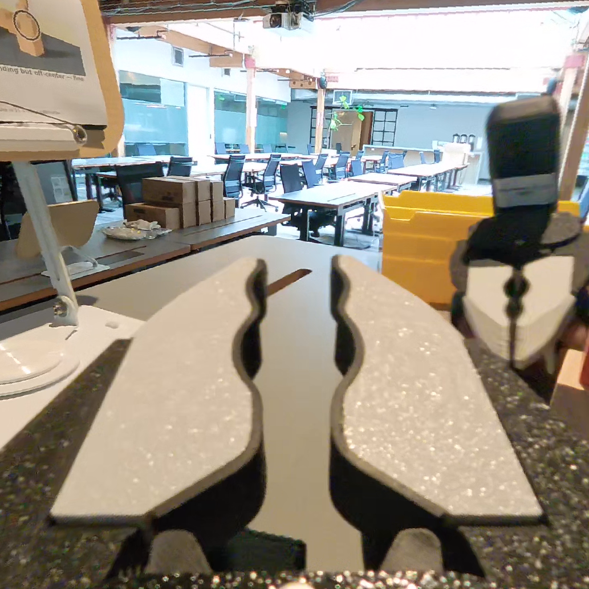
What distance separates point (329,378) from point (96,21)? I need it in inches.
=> 14.3 inches
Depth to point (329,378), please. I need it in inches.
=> 13.5 inches
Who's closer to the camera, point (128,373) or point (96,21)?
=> point (128,373)
